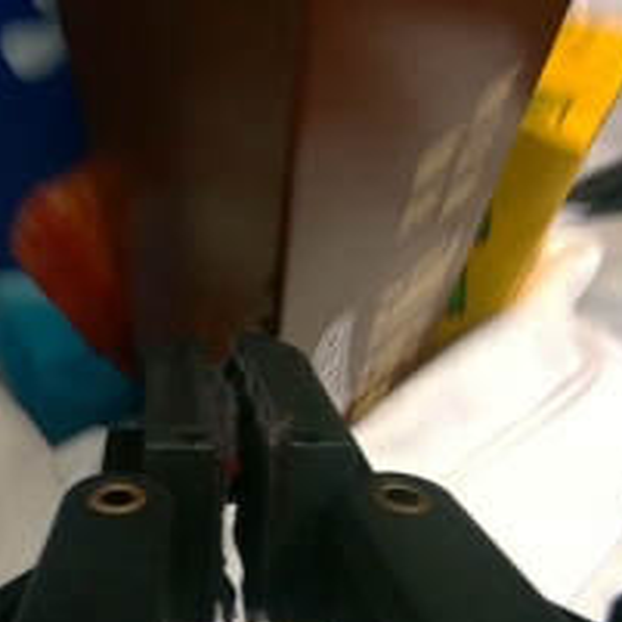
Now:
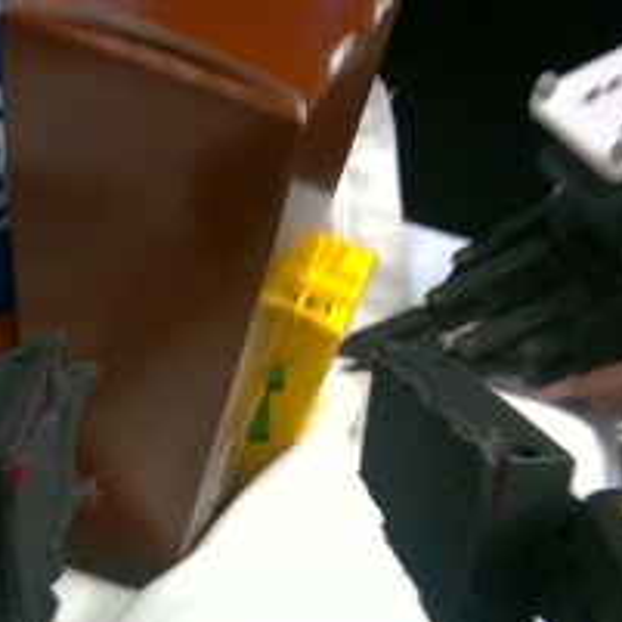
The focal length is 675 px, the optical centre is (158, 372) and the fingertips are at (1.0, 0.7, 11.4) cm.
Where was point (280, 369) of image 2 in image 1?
[487, 210]
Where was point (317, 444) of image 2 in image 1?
[523, 318]
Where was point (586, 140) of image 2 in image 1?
out of view
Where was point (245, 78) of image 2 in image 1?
out of view
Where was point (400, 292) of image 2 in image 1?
out of view
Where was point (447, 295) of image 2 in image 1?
out of view
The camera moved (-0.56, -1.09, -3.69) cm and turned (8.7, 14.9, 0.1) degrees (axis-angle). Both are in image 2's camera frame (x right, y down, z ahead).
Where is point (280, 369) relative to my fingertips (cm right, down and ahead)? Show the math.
Same point in image 1: (487, 210)
Lens distortion: small
With the camera's turn undone = (487, 210) rotated by (-8.7, -14.9, -0.1) degrees = (285, 324)
Disparity in y = 324 − 369 = -45 px
Pixels from centre = 324 − 372 = -48 px
Depth = (focal length × move down − pixels from centre × move ahead) / disparity = (675 × (-1.09) − (-48) × (-3.69)) / (-45) = (-735.75 − 177.12) / (-45) = -912.87 / (-45) = 20.3 cm
Right of the camera = (x − centre x) × depth / focal length = (280 − 158) × 20.3 / 675 = 3.7 cm
Down from the camera = (y − centre y) × depth / focal length = (369 − 372) × 20.3 / 675 = -0.1 cm
Offset = (right, down, depth) − fingertips = (3.7, -0.1, 20.3) − (1.0, 0.7, 11.4) = (2.7, -0.8, 8.9) cm
Between the fingers? no
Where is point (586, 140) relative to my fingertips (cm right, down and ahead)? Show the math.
Same point in image 1: out of view, so can't triangulate
Depth by eye ≈ 21.0 cm
Right of the camera ≈ 13.5 cm
Down from the camera ≈ -7.3 cm
Offset = (right, down, depth) − fingertips = (13.5, -7.3, 21.0) − (1.0, 0.7, 11.4) = (12.5, -8.0, 9.6) cm
Between the fingers? no
